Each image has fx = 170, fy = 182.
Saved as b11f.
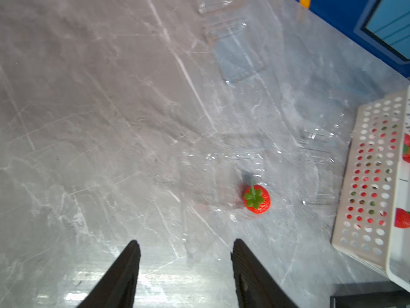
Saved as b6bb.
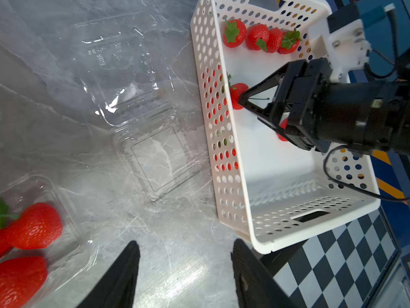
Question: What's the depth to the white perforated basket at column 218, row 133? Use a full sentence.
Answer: The estimated depth of the white perforated basket at column 218, row 133 from the camera is 241 mm.

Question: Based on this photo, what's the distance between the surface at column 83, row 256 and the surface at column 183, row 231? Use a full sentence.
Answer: A straight line from the surface at column 83, row 256 to the surface at column 183, row 231 would be 120 mm long.

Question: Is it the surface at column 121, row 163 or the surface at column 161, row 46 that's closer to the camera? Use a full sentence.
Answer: Depth-wise, of the surface at column 121, row 163 and the surface at column 161, row 46, the nearer is the surface at column 121, row 163.

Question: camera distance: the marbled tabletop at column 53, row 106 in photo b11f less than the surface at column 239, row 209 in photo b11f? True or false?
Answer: True

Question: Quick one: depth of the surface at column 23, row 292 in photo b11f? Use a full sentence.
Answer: Measured from the camera, the surface at column 23, row 292 in photo b11f is 166 mm away.

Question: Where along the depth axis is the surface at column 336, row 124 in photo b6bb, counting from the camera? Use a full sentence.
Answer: The camera sees the surface at column 336, row 124 in photo b6bb at a depth of 184 mm.

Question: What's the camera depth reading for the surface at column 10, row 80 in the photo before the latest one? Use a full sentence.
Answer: Measured from the camera, the surface at column 10, row 80 in the photo before the latest one is 174 mm away.

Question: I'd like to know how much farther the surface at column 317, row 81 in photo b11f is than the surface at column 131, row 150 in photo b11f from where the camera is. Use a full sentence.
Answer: The additional distance from the camera to the surface at column 317, row 81 in photo b11f, beyond the surface at column 131, row 150 in photo b11f, is 170 mm.

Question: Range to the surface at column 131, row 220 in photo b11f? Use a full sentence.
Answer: The surface at column 131, row 220 in photo b11f lies at roughly 217 mm from the camera.

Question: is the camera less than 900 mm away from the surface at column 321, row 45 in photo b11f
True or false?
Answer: True

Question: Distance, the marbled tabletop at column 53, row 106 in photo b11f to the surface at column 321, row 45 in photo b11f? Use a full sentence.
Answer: From the marbled tabletop at column 53, row 106 in photo b11f to the surface at column 321, row 45 in photo b11f it is 528 mm.

